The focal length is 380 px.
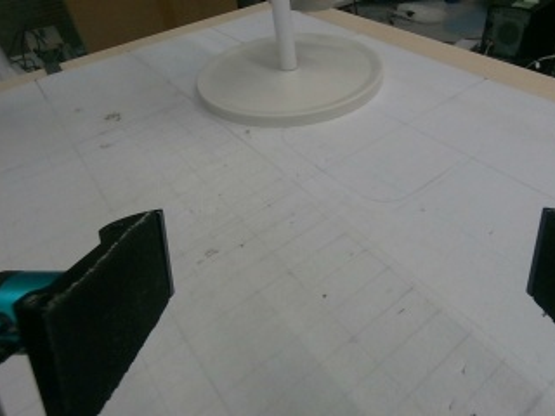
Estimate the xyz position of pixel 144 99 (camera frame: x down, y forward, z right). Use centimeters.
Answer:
(-12.2, 43.4, -14.8)

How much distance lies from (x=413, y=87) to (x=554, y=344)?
28.5cm

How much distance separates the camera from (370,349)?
193 millimetres

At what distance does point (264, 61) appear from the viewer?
1.455ft

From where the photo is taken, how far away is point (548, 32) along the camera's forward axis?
1.35 m

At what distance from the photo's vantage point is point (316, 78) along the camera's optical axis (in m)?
0.40

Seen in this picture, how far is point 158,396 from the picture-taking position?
0.19 metres

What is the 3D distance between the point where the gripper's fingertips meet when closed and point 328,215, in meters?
0.16

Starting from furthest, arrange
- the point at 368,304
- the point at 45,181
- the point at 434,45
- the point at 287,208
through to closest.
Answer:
the point at 434,45, the point at 45,181, the point at 287,208, the point at 368,304

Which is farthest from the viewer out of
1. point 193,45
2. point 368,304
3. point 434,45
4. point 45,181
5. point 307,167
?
point 193,45

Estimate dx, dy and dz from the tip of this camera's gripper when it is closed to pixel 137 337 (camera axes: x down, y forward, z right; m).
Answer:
(0.019, -0.031, -0.047)

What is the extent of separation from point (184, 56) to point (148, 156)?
0.23 m

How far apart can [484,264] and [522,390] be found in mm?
75

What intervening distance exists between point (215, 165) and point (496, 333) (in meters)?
0.24

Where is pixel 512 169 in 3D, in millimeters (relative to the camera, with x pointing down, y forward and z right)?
(-30, 276, 182)

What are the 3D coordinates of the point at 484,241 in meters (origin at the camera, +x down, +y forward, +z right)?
(0.022, 0.231, 0.133)

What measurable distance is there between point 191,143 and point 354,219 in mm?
178

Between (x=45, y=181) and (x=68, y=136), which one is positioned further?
(x=68, y=136)

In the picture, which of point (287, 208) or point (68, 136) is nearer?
point (287, 208)

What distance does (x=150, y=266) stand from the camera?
0.09 metres

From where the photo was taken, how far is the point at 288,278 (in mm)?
232

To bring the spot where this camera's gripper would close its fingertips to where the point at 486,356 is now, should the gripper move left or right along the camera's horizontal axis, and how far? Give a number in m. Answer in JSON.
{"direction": "right", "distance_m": 0.087}

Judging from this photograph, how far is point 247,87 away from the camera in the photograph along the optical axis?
0.40 m

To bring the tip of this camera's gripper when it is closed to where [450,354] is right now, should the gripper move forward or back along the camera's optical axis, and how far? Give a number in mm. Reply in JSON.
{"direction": "forward", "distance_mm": 73}

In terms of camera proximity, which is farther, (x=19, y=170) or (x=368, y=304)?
(x=19, y=170)

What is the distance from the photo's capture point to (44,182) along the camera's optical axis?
1.110 feet

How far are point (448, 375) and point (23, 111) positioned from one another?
1.623 feet
